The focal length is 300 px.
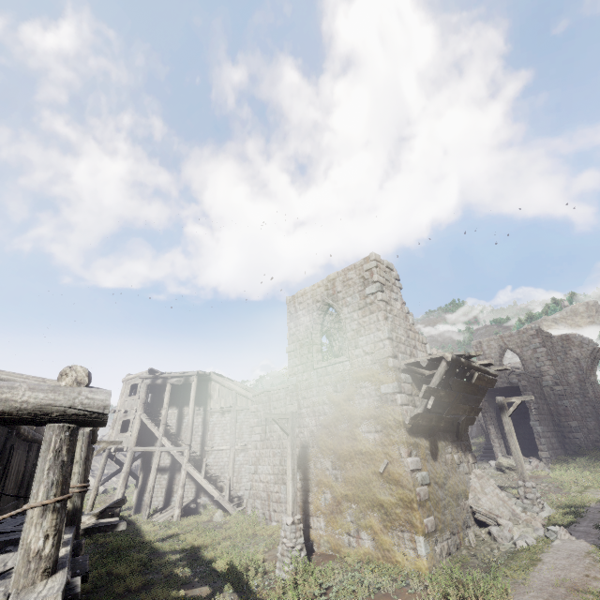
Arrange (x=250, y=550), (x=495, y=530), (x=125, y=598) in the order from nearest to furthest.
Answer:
(x=125, y=598) < (x=495, y=530) < (x=250, y=550)

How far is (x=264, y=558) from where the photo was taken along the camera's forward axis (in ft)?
38.8

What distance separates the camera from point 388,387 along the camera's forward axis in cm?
1123

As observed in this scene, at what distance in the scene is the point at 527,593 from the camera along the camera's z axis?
23.7 feet

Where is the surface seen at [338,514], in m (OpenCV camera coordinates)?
(1.46, 8.04, 11.27)

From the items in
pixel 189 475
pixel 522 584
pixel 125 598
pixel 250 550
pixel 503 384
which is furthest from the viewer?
pixel 503 384

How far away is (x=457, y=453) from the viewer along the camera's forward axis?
1267cm

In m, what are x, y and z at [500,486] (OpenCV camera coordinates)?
(11.88, 11.05, 17.81)

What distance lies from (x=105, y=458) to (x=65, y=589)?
24.6m

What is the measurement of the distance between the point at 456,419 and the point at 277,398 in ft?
31.0

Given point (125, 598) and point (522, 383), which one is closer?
point (125, 598)

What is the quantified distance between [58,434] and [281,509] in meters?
14.0

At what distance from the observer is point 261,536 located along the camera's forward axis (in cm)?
1423

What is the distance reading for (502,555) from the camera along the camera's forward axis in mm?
9391

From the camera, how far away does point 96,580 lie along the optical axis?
10.9 meters

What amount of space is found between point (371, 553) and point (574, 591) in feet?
17.2

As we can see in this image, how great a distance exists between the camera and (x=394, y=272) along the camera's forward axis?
47.2ft

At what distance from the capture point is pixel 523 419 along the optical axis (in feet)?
88.9

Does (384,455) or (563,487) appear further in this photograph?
(563,487)

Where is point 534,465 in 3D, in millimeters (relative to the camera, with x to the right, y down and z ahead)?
(15938, 11229, 20359)

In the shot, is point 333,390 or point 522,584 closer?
point 522,584

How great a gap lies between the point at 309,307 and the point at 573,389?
2548 centimetres

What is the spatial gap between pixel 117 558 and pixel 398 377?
14487 millimetres
